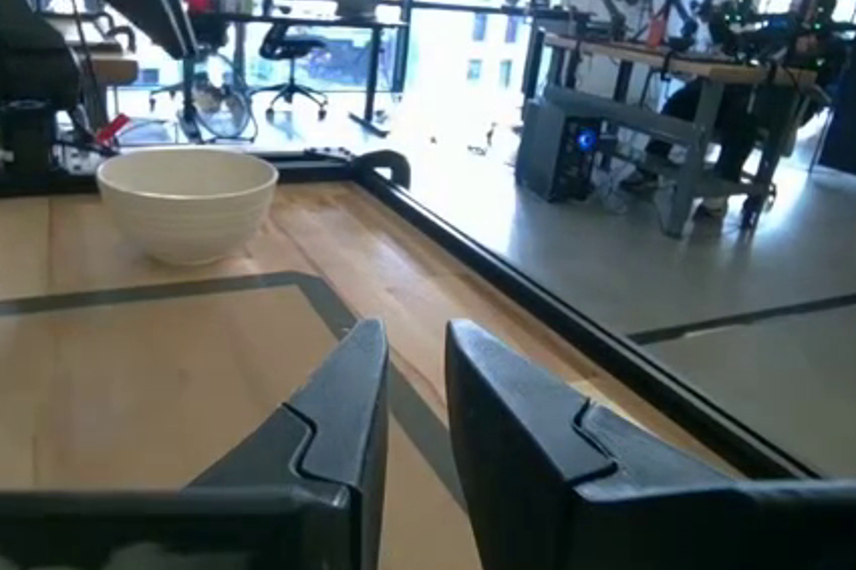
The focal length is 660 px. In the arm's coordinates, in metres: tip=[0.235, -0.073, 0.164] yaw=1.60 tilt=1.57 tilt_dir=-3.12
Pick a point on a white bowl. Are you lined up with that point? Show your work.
White bowl: pixel (212, 206)
Where the gripper would land if it went straight down: below the picture
Error right in the picture ≈ -0.125 m
Error up in the picture ≈ 0.396 m
Picture right, in the arm's axes = (cos(yaw), sin(yaw)) = (cos(1.60), sin(1.60)) = (-0.029, 1.000)
Picture up, in the arm's axes = (-sin(yaw), cos(yaw)) = (-1.000, -0.029)
Move = error right · picture right + error up · picture up = -0.125 · (-0.029, 1.000) + 0.396 · (-1.000, -0.029) = (-0.392, -0.136) m
Goal = tip + move = (0.235, -0.073) + (-0.392, -0.136) = (-0.157, -0.209) m
Distance to move = √((-0.392)² + (-0.136)²) = 0.415 m
Lined up (within 0.02 m)? 0.415 ≥ 0.02, so no
